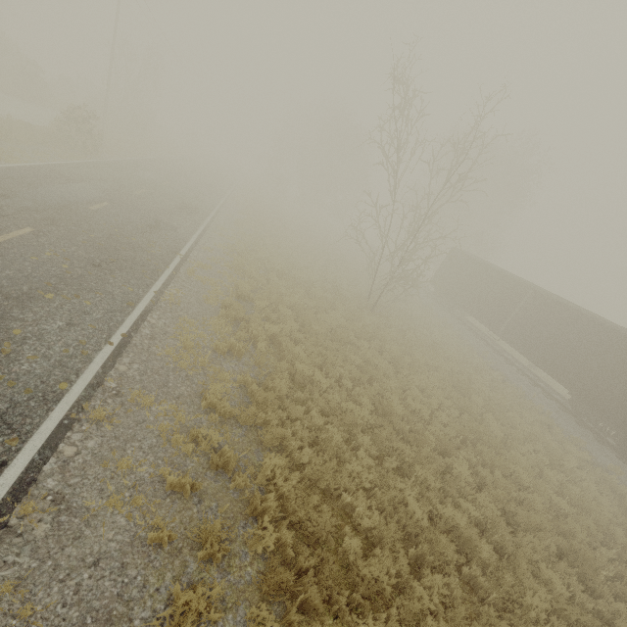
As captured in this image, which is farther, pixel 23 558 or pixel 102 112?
pixel 102 112

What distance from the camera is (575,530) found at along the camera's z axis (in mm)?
8242

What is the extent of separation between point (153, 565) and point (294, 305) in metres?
9.88

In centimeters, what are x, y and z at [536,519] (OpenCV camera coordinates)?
(550, 509, 774)

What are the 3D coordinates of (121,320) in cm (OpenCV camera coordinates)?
(-458, 18, 750)

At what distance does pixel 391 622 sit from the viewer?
4.60 meters

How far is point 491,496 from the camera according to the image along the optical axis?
777cm

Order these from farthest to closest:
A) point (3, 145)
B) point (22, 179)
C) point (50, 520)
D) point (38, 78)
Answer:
point (38, 78), point (3, 145), point (22, 179), point (50, 520)

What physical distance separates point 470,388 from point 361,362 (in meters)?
5.72

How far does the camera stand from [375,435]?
319 inches

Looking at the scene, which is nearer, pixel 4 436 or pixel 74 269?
pixel 4 436

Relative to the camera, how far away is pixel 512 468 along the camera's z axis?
953cm

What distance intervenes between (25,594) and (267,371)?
19.4 ft

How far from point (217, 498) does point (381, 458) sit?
4461 mm

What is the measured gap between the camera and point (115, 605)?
354 centimetres

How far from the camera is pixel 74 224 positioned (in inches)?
408

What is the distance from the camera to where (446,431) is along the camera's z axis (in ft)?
33.0

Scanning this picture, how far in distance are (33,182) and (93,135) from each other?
10306 millimetres

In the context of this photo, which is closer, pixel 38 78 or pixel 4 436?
pixel 4 436

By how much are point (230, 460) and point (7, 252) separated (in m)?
7.50

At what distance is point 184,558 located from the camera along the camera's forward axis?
4203mm

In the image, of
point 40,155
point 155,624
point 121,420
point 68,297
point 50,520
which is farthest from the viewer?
point 40,155

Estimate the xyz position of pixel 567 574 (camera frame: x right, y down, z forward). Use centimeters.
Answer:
(552, 567, 681)
